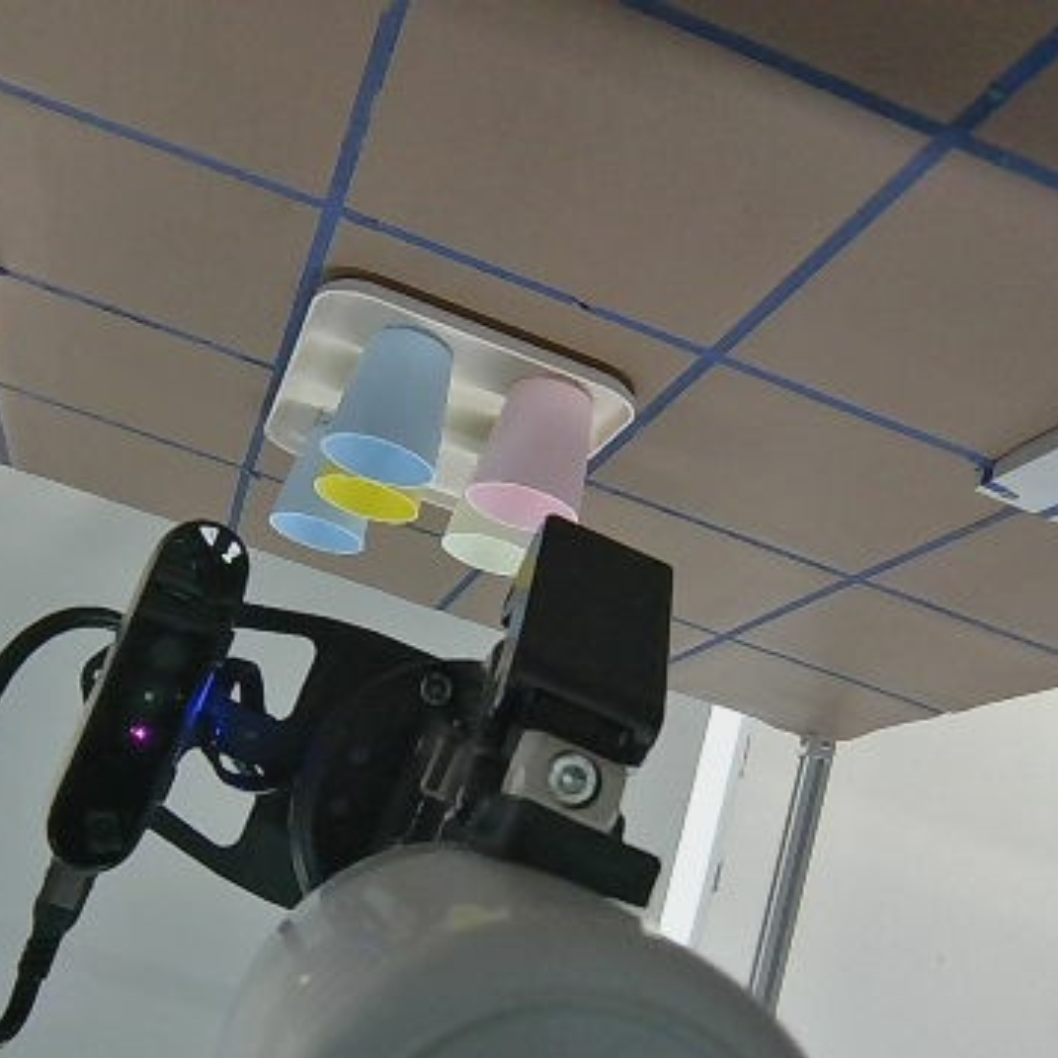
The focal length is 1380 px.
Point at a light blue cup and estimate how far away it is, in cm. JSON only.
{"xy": [389, 422], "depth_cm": 85.9}
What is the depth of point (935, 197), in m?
0.625
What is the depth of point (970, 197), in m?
0.618
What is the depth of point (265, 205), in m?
0.793
